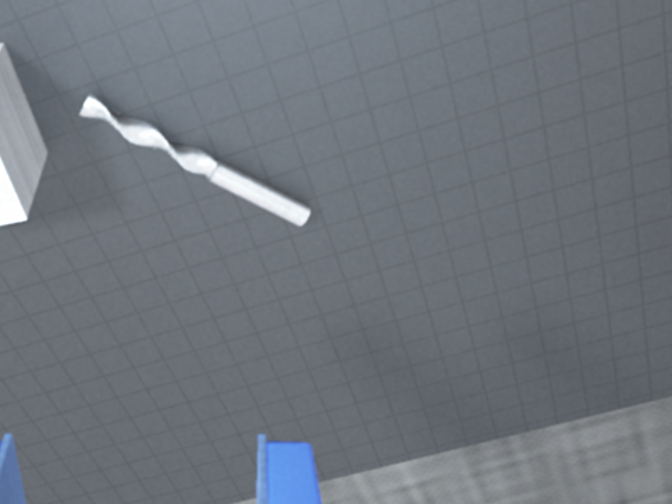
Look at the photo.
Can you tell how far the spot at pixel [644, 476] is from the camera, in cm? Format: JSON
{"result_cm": 28.0}
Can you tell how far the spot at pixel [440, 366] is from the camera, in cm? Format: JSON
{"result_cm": 23.9}
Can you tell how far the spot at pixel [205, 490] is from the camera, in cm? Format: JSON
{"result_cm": 26.1}
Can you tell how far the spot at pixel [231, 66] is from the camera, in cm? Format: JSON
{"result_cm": 17.7}
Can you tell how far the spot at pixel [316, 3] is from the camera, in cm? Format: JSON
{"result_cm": 17.2}
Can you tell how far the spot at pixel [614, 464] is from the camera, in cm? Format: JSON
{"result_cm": 27.4}
